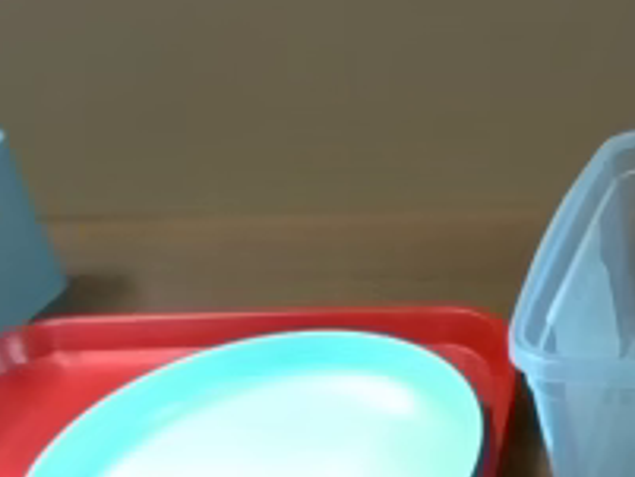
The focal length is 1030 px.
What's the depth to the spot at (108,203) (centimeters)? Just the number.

73.5

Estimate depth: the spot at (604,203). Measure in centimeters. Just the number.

37.5

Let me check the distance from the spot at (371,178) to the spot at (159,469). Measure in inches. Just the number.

10.5

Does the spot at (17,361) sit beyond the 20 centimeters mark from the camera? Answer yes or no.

Yes.

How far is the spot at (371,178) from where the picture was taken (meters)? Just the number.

0.651

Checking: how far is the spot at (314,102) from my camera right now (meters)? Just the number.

0.642

